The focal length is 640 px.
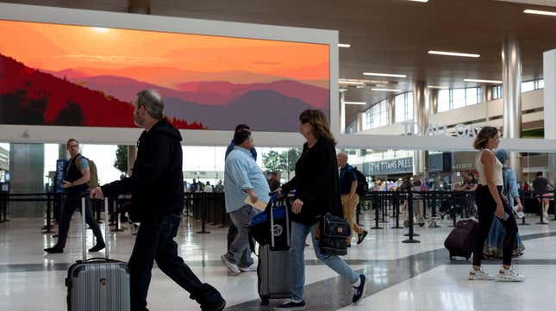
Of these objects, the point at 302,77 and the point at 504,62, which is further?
the point at 504,62

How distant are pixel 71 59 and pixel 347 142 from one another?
22.5 ft

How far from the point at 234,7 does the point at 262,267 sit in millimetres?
15417

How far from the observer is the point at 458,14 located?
799 inches

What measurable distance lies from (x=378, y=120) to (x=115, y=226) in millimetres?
36984

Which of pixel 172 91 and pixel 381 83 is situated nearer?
pixel 172 91

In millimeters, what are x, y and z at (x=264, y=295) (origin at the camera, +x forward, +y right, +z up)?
(5059, -109, -1101)

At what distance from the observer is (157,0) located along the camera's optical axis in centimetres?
1872

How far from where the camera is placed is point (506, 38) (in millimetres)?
23484

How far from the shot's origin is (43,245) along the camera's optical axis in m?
10.6

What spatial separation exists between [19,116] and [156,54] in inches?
124

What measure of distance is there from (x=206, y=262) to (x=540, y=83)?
31.7 meters

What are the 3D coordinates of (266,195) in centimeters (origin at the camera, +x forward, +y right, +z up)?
(641, -11, -40)

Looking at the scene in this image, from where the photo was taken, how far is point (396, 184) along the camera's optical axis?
2161 centimetres

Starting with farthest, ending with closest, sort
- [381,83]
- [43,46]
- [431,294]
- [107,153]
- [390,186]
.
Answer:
[381,83], [390,186], [107,153], [43,46], [431,294]

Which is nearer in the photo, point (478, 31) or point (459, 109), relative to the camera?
point (478, 31)

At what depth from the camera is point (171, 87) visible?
14.4 m

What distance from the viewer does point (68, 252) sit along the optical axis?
9234mm

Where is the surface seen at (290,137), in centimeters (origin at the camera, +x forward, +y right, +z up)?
(1489, 30, 42)

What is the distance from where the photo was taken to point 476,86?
3875 cm

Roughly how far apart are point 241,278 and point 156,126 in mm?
2833

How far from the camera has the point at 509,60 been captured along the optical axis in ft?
80.5

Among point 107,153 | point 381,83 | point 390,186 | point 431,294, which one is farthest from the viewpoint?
point 381,83
